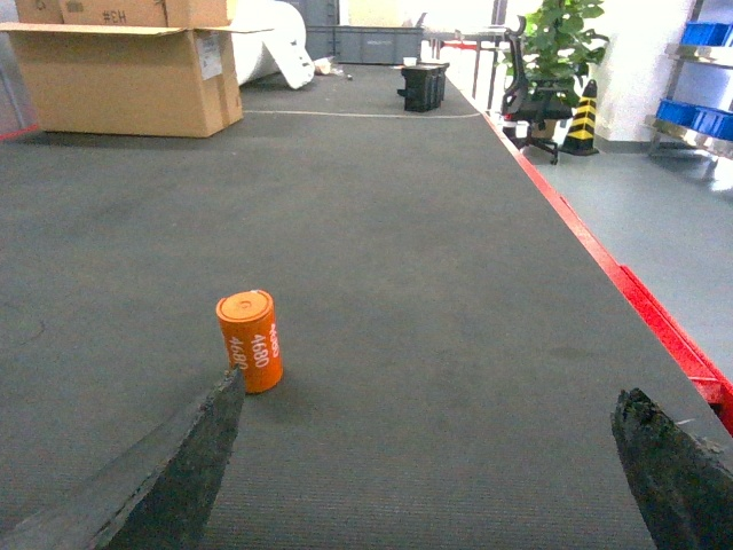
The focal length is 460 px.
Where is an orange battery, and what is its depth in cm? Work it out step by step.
Position in the image: (250, 339)
Edges: (240, 293), (268, 390)
Apparent size = sqrt((268 - 240)**2 + (390 - 293)**2) = 101 px
Real size ~ 8.8 cm
Depth = focal length * real size / apparent size = 460 * 8.8 / 101 = 40.1 cm
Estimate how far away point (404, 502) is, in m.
0.320
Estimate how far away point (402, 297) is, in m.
0.539
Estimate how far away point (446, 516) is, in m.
0.313
